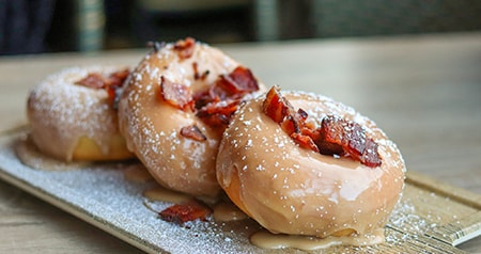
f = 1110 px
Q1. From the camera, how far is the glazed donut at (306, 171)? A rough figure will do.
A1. Roughly 51 cm

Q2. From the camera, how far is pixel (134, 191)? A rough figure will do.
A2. Roughly 60 cm

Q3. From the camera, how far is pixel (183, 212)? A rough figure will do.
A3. Roughly 55 cm

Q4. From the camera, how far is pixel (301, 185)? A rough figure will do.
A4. Roughly 51 cm

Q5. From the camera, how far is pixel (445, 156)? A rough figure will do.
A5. Roughly 69 cm

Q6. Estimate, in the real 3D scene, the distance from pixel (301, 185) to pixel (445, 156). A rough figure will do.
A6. Roughly 20 cm

